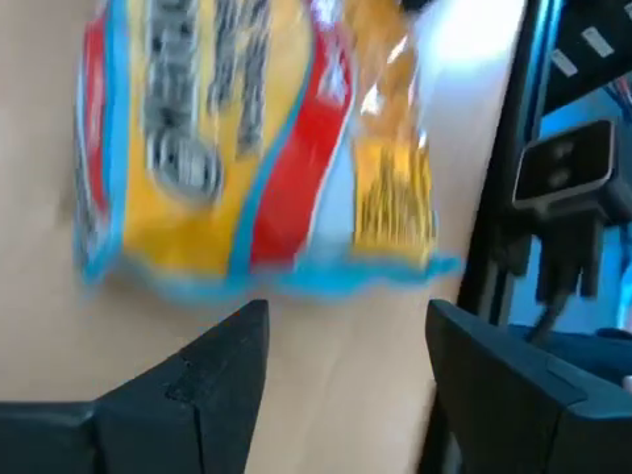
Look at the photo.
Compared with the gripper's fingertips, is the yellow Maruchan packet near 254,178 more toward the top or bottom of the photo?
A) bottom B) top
B)
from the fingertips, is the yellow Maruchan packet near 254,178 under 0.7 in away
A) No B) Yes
A)
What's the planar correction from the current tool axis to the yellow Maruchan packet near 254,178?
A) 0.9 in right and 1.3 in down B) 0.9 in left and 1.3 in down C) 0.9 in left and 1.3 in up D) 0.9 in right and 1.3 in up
C)
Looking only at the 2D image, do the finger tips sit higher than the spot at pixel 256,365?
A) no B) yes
B)
